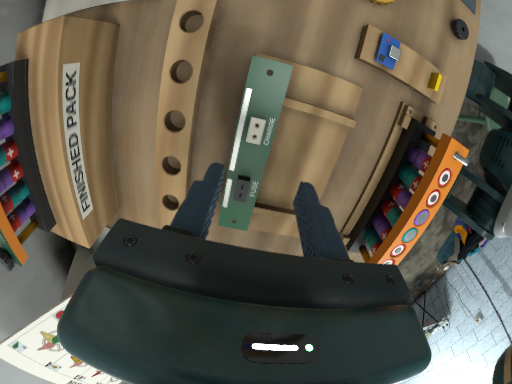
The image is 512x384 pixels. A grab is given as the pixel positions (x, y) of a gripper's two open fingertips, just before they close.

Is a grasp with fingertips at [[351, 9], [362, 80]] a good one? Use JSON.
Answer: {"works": false, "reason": "slips"}

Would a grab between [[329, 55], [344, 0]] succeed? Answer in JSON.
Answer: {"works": false, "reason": "misses"}

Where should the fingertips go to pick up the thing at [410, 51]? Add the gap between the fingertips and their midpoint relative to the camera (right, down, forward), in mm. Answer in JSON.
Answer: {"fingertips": [[398, 92], [412, 42]], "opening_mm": 59, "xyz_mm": [148, -124, 145]}

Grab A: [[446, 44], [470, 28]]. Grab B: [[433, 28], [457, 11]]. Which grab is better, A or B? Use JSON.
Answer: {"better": "A", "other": "slips"}

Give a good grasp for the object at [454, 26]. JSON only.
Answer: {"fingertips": [[451, 10], [461, 48]]}

